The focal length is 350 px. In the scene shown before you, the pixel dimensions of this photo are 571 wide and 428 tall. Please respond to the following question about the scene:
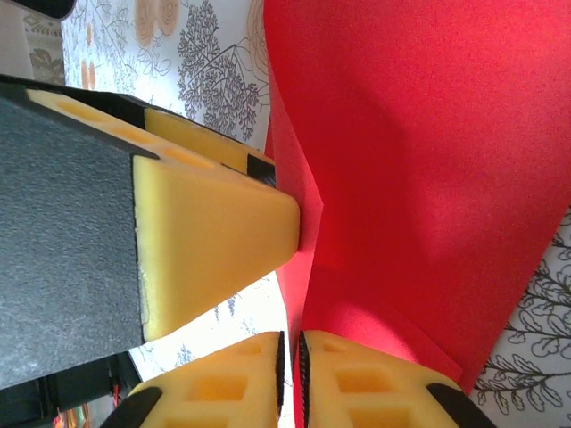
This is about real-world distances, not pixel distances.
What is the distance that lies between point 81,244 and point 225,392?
40mm

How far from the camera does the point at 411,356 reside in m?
0.09

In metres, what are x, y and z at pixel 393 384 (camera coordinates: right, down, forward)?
(0.020, 0.032, 0.065)

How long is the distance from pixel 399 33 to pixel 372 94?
0.01 metres

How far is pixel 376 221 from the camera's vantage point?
0.10 m

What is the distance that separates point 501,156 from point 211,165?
0.204 feet

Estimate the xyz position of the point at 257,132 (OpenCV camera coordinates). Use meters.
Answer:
(-0.012, -0.033, 0.140)

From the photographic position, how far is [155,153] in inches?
2.57

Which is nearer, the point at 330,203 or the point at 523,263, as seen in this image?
the point at 523,263

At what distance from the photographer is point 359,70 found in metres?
0.10

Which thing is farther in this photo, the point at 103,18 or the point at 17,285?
the point at 103,18

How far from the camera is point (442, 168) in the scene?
0.266 ft

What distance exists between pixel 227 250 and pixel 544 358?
6.8 centimetres

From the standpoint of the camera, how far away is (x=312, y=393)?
0.204 ft

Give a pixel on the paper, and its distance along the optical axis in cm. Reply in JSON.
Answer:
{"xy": [428, 160], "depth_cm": 8.4}

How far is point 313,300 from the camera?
12.0cm

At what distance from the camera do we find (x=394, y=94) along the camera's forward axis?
0.09m

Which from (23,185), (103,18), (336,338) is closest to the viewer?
(23,185)
